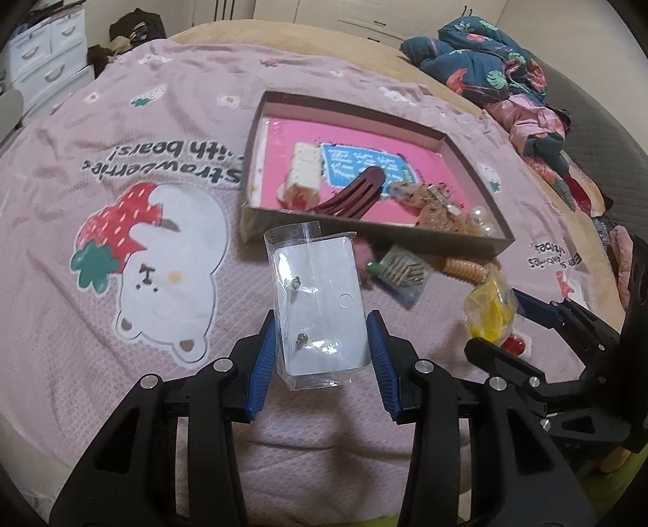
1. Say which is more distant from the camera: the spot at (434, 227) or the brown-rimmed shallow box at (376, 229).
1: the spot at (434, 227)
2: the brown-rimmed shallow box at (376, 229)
1: the spot at (434, 227)
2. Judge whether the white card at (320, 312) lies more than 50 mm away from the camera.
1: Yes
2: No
1: Yes
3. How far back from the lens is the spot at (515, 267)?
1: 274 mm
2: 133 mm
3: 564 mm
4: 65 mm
1: 274 mm
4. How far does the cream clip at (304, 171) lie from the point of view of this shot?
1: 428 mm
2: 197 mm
2: 197 mm
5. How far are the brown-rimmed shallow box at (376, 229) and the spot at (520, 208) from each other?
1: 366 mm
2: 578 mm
1: 366 mm
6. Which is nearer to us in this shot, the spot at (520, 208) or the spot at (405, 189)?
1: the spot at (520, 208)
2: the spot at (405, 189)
2: the spot at (405, 189)
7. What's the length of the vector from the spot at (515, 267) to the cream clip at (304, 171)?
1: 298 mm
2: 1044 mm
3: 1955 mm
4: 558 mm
1: 298 mm
